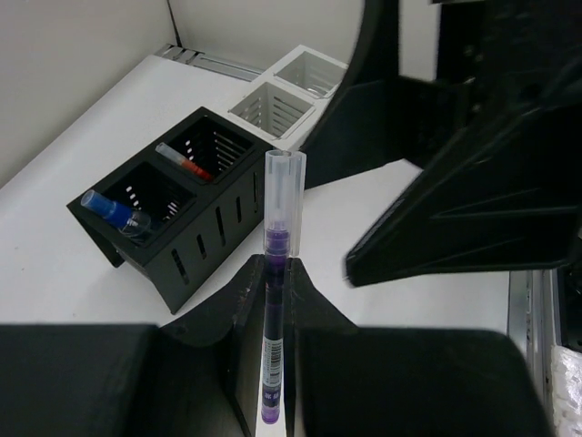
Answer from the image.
Question: Is the spot at pixel [215, 198] nearer than 65 centimetres to the camera or not?
Answer: yep

Question: depth from camera for the spot at pixel [16, 421]
Answer: 2.9 centimetres

Question: What's the depth of the spot at pixel [413, 34] in this frame?
Answer: 59.7 centimetres

Question: dist the spot at pixel [531, 91] to the spot at pixel [373, 17]?
Answer: 10.6 centimetres

Question: depth of the spot at pixel [315, 177]
Answer: 20.6 centimetres

Question: How far does the camera sit from the spot at pixel [531, 91]?
Answer: 10.1 centimetres

Question: Are the camera and the spot at pixel [373, 17] separated by more than 8 centimetres?
Answer: yep

Question: Let me check the distance from the spot at pixel [215, 198] to the spot at pixel [336, 293].
Answer: 19.0 centimetres

